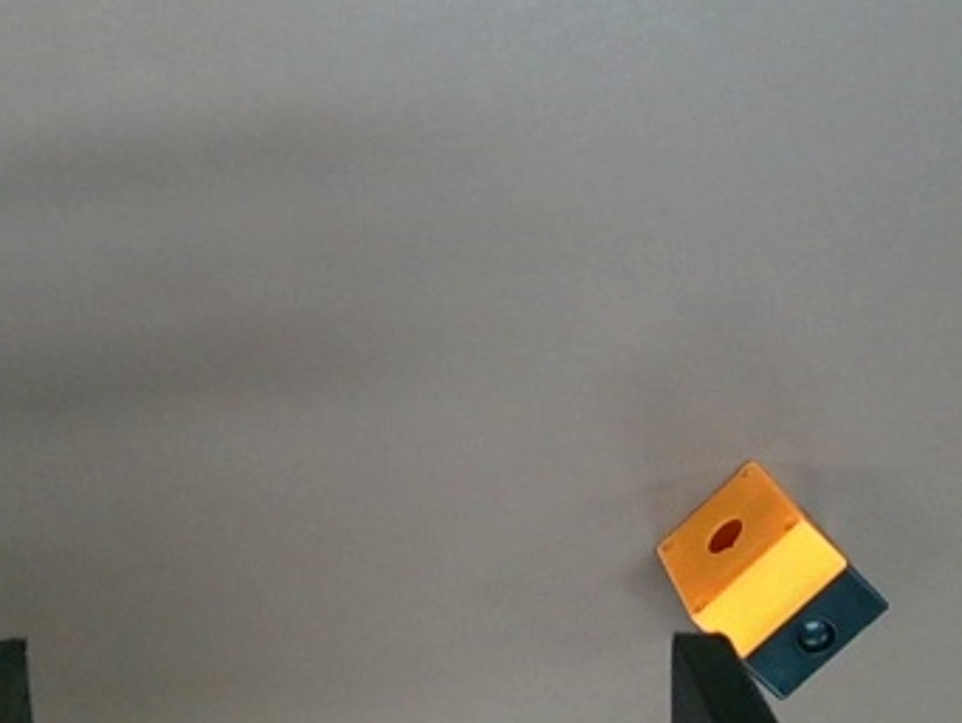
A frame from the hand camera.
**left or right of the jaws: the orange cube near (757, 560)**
right

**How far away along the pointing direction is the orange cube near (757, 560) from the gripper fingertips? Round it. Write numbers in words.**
thirty-three centimetres

